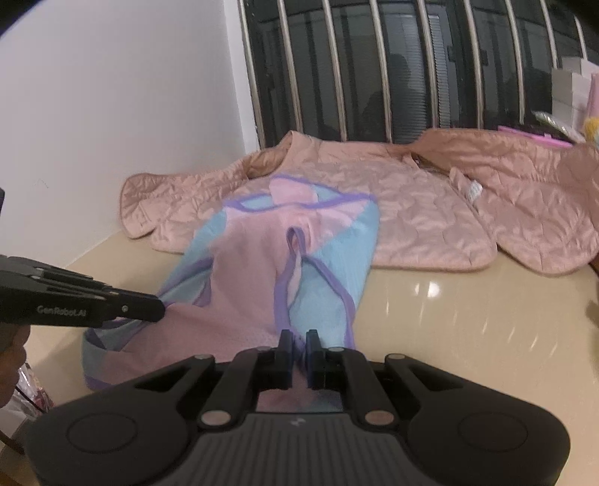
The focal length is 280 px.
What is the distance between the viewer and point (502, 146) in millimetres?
401

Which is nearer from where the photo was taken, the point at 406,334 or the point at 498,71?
the point at 406,334

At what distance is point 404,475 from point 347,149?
78.3cm

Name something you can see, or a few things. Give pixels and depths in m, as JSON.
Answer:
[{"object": "plain white wall", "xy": [130, 112], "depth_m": 0.503}]

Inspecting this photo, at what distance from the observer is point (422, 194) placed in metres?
0.442

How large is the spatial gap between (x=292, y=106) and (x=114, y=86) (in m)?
0.531

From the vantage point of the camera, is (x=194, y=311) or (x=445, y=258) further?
(x=445, y=258)

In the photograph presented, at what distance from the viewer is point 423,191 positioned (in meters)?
0.454

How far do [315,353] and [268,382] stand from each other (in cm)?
2.2

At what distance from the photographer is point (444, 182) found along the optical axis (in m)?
0.485

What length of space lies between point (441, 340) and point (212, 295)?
19.9 cm

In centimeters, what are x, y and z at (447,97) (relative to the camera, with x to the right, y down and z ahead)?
(42.9, -50.8, 61.2)

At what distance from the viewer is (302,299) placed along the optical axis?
0.808 ft

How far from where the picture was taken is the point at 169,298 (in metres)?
0.272

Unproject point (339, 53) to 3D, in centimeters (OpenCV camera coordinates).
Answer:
(11.1, -61.3, 60.4)

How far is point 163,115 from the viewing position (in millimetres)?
598

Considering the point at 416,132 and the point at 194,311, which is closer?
the point at 194,311

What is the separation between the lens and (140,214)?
0.551 m
